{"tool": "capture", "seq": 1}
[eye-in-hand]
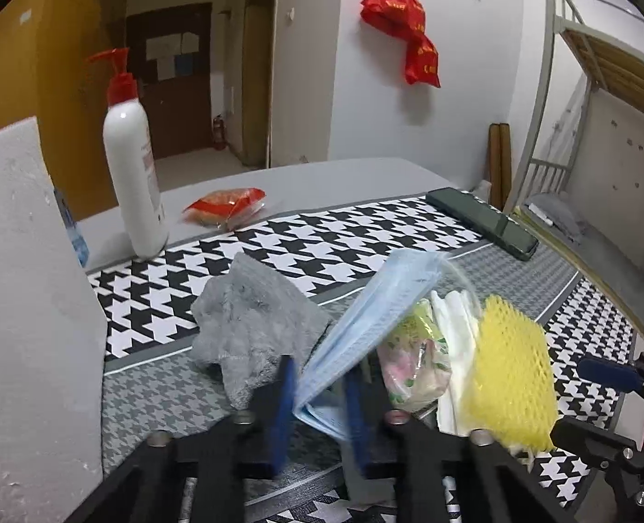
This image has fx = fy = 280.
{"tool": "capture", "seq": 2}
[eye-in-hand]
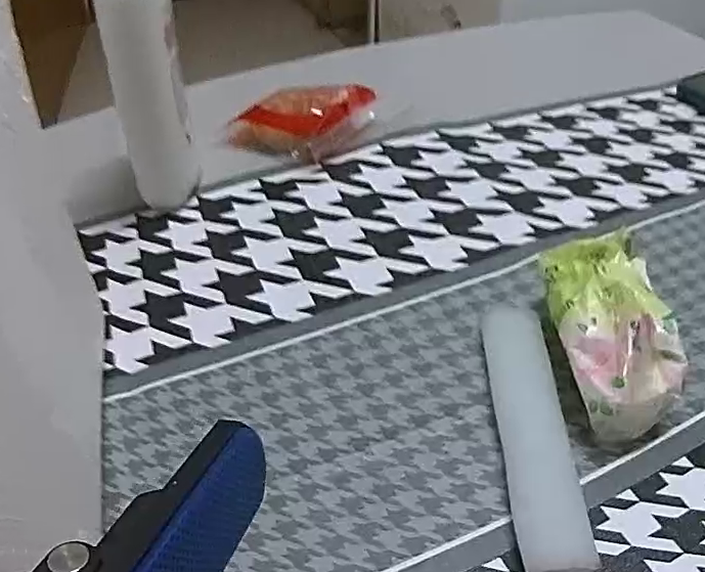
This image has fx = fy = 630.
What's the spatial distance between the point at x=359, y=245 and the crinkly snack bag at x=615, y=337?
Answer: 5.2 inches
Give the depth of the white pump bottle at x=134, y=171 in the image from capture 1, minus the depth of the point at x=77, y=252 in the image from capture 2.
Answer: -2.2 inches
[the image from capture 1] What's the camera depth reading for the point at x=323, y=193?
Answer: 14.0 inches
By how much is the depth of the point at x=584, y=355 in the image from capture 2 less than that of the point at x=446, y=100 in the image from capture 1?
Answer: 46.3 inches
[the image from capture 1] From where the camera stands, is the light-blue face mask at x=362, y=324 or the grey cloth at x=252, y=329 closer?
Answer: The light-blue face mask
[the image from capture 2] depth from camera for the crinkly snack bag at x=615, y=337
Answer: 7.6 inches
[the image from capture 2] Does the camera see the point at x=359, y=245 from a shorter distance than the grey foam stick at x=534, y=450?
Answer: No
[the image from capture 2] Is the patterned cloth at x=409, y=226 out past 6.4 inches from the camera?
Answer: Yes
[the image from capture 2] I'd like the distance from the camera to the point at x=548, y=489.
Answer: 6.9 inches
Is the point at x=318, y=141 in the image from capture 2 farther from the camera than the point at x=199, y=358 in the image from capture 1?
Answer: Yes
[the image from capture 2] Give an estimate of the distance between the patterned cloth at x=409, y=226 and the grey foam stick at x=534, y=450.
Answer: 5.5 inches
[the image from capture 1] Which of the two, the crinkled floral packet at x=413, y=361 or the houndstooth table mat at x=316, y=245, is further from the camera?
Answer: The houndstooth table mat
